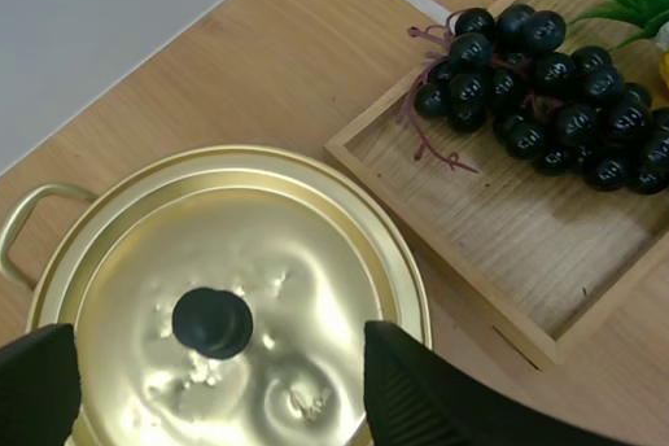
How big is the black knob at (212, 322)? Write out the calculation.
Actual span ≈ 2.7 cm
Edge pixels: (212, 289), (212, 358)
Span in the image = 358 - 289 = 69 px
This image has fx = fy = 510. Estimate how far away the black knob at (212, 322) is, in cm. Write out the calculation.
Depth = focal length × actual span / span in the image = 510 × 2.7 / 69 = 20.0 cm
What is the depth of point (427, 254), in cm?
27.2
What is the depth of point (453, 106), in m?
0.269
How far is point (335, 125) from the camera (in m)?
0.318
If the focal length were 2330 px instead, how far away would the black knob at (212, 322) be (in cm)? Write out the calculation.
Depth = focal length × actual span / span in the image = 2330 × 2.7 / 69 = 91.2 cm
